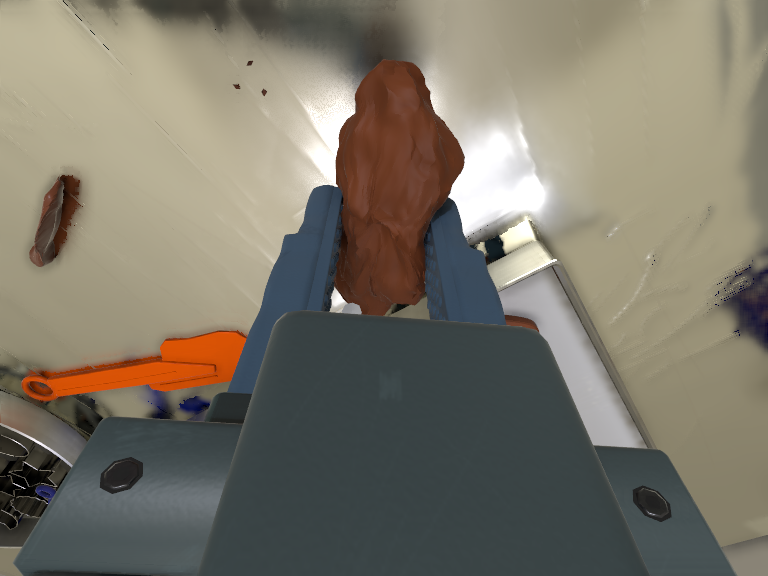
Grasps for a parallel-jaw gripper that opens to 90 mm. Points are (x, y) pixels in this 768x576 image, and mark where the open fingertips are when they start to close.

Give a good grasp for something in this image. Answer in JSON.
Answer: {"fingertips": [[31, 216], [76, 238]]}

